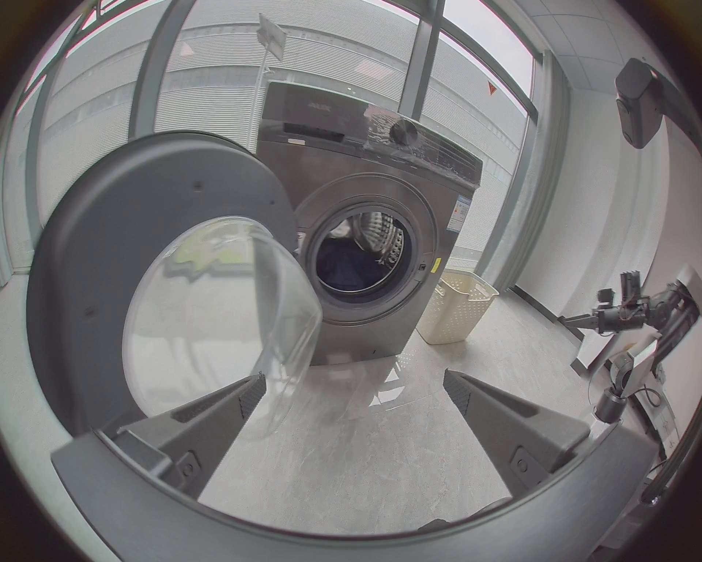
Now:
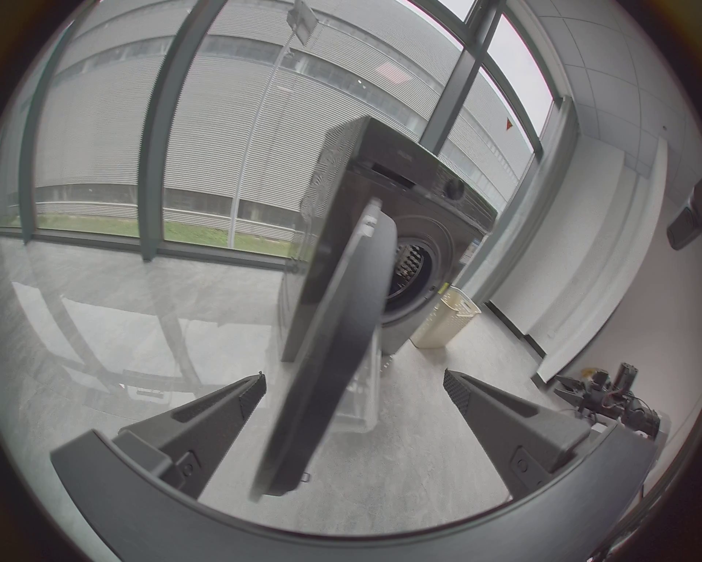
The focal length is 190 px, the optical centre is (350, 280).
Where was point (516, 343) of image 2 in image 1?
[551, 327]
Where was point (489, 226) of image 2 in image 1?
[474, 179]
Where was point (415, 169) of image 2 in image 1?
[339, 120]
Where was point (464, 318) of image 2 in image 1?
[480, 303]
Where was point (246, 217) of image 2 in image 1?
hidden
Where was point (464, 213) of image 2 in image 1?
[429, 162]
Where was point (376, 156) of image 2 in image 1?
[284, 116]
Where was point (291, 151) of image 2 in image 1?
hidden
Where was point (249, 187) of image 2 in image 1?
hidden
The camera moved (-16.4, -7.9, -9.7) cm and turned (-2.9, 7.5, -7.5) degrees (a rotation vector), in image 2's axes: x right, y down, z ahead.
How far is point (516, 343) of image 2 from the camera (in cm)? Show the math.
Same point in image 1: (551, 327)
Lens distortion: too large to triangulate
Estimated depth ~ 179.0 cm
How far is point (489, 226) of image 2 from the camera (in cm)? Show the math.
Same point in image 1: (474, 179)
Lens distortion: too large to triangulate
Estimated depth ~ 57.2 cm
